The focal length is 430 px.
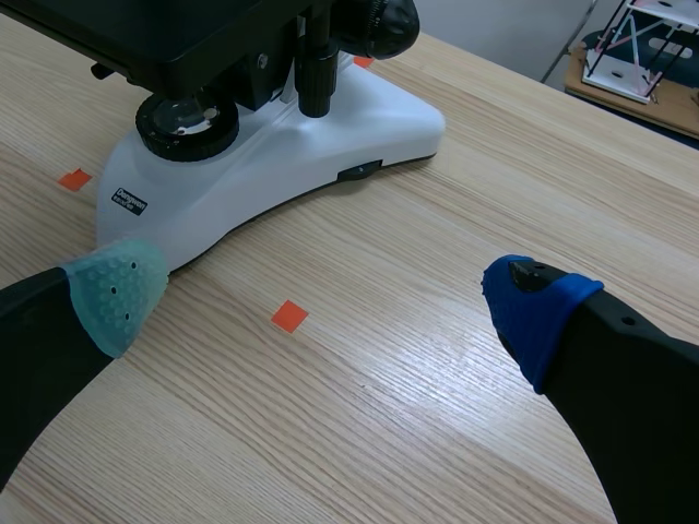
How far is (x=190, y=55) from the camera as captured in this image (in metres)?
0.162

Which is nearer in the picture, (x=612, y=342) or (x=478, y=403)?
(x=612, y=342)

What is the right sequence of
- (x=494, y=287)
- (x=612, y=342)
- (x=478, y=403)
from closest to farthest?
(x=612, y=342) < (x=494, y=287) < (x=478, y=403)

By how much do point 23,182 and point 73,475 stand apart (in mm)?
237

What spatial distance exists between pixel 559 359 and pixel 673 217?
41.0 cm

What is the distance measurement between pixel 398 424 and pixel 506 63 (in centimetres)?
143.5

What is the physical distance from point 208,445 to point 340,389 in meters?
0.089

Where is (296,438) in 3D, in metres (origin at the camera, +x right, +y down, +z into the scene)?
(-0.038, 0.112, 0.267)

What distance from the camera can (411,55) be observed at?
19.55 inches

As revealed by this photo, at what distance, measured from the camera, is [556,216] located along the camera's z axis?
0.389 metres

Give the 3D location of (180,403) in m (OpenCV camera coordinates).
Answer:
(-0.112, 0.091, 0.270)

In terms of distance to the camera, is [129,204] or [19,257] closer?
[129,204]

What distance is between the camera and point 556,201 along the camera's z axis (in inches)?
15.71

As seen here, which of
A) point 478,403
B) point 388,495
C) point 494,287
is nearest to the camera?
point 494,287

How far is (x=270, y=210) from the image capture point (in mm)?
354

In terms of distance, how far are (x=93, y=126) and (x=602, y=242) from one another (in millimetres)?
470

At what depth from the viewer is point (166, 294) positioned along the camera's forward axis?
306mm

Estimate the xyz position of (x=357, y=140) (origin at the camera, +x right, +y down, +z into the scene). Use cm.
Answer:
(0.1, -9.6, 34.2)

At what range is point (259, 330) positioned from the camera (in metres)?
0.301

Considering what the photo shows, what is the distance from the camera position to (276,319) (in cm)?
30.7

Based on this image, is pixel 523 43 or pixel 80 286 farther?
pixel 523 43

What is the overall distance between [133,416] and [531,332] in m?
0.256

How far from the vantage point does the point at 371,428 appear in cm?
27.6
